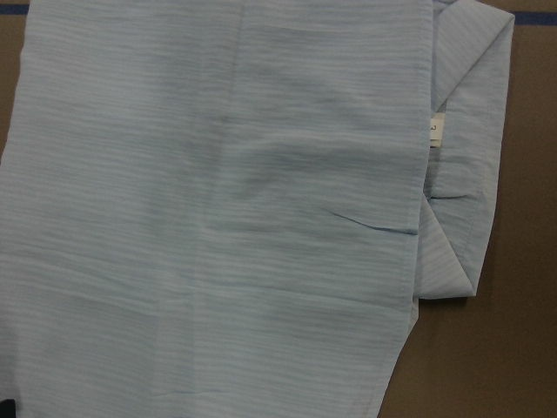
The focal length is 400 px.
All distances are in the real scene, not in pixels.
> How long would a straight line from the spot at column 124, row 248 to the spot at column 273, row 156 be? Tell me briefly.
Roughly 14 cm.
> distance the spot at column 335, row 122 and the spot at column 73, row 219
Tell me briefly.
Roughly 22 cm.
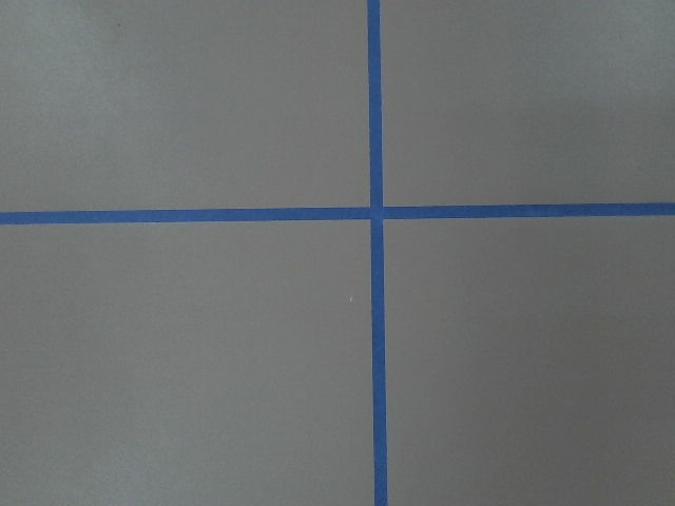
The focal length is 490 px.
> How long would a straight line from the spot at column 557, row 54 to the spot at column 470, row 312 be? Tell me briefly.
Roughly 21 cm.
> distance the spot at column 644, row 336 and the spot at column 263, row 466
Tell me briefly.
Roughly 30 cm.
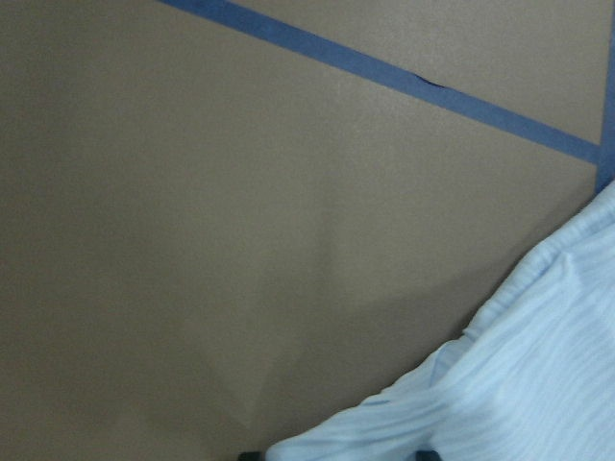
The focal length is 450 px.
> How long would a straight line from the spot at column 529, row 209 to the spot at column 48, row 98 be? Tell me briefly.
Roughly 19 cm.
> distance the spot at column 377, row 122 and the spot at column 291, row 405
Tell me briefly.
Roughly 11 cm.
